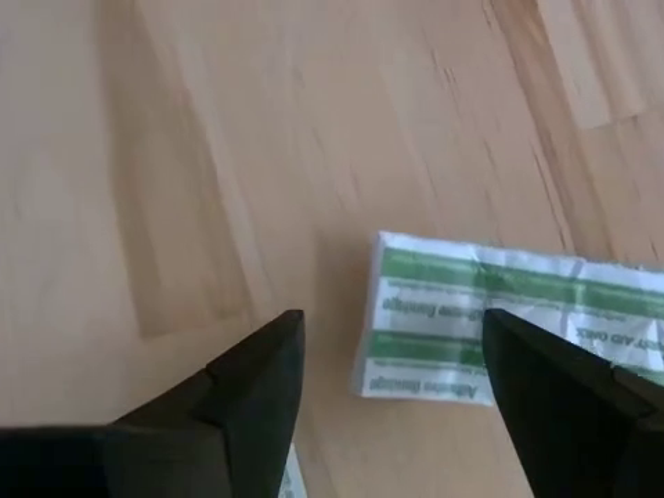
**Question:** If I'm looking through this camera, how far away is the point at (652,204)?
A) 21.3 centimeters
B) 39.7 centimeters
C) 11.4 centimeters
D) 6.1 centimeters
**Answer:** C)

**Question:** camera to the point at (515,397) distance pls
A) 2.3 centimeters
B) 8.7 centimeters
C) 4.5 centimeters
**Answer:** B)

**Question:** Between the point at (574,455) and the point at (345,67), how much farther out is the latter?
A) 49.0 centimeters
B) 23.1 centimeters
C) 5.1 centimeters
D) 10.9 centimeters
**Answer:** C)

